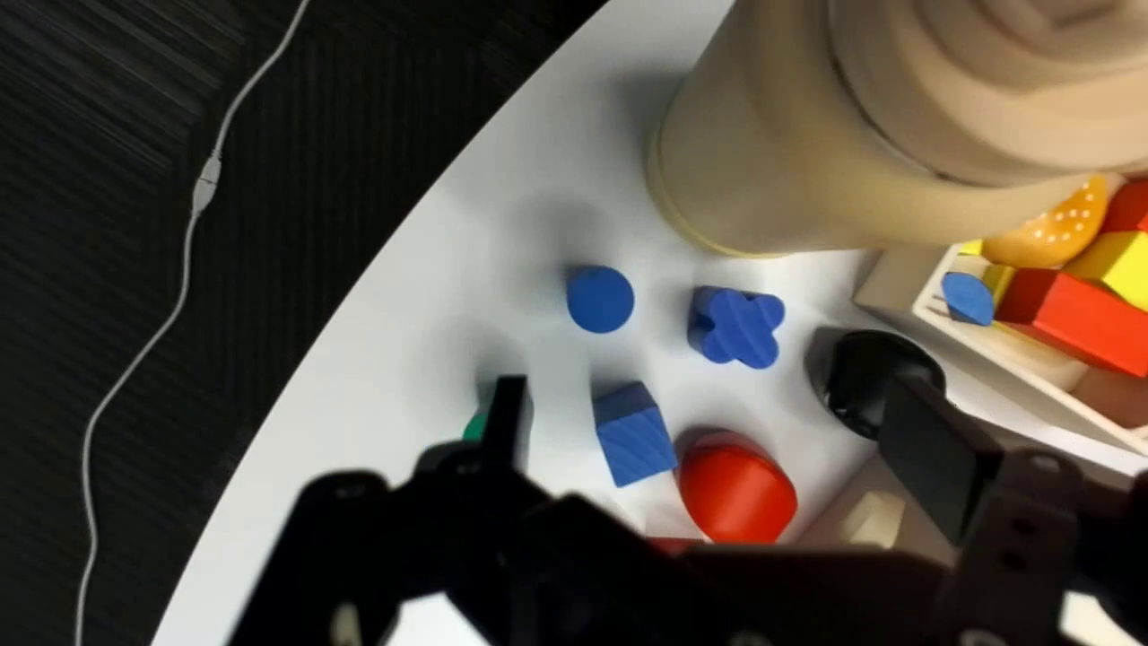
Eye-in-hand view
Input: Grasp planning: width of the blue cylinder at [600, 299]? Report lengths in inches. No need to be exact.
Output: approximately 1 inch
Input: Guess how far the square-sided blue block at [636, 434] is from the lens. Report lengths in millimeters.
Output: approximately 290 millimeters
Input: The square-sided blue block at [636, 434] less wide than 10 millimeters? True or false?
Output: false
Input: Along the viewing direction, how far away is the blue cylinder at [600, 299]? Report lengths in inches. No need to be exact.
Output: approximately 11 inches
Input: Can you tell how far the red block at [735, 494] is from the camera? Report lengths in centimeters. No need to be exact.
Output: approximately 31 centimeters
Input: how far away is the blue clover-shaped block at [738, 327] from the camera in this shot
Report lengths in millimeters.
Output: approximately 306 millimeters
